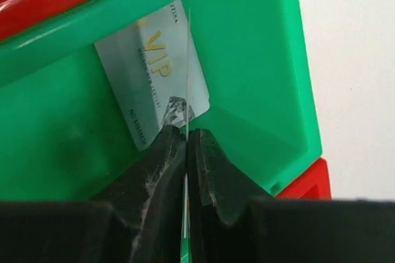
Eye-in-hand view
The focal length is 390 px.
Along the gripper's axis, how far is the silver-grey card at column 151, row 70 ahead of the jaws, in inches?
That'd be 2.5 inches.
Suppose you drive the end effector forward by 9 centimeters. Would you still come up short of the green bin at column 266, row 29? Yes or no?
no
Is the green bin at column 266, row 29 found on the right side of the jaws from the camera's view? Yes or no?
yes
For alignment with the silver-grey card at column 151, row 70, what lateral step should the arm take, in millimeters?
Around 21 millimeters to the left.
